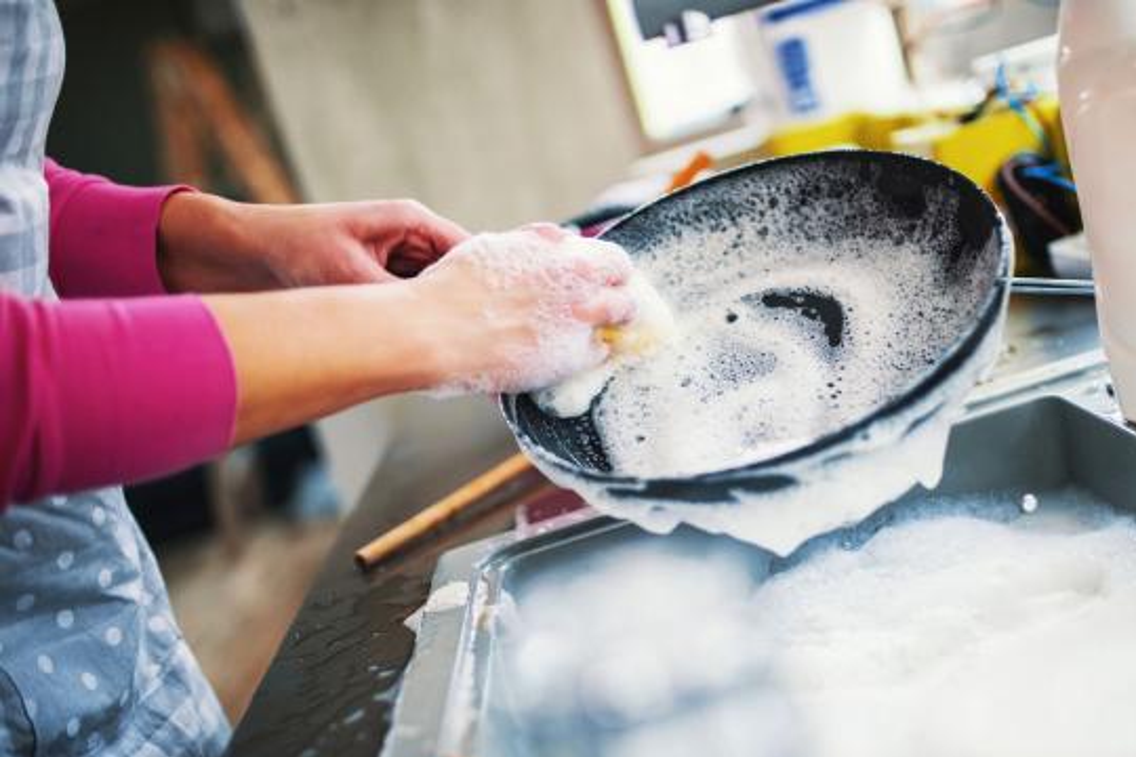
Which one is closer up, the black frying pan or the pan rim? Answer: the pan rim
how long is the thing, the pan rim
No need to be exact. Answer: 24 centimetres
